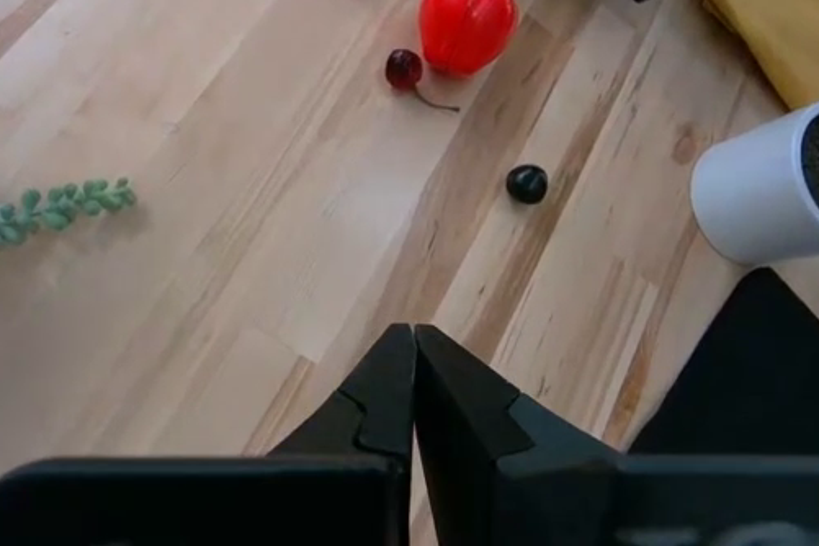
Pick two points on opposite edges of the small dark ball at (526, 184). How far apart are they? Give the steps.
Real size ≈ 2.5 cm
Endpoints: (505, 184), (546, 184)
Size in the image = 546 − 505 = 41 px
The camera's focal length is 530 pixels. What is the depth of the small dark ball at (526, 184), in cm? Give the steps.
Depth = focal length × real size ÷ size in the image = 530 × 2.5 ÷ 41 = 32.3 cm
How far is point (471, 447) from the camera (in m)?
0.065
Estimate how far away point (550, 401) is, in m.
0.322
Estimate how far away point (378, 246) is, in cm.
30.7
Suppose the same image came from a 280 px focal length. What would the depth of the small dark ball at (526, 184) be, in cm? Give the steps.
Depth = focal length × real size ÷ size in the image = 280 × 2.5 ÷ 41 = 17.1 cm
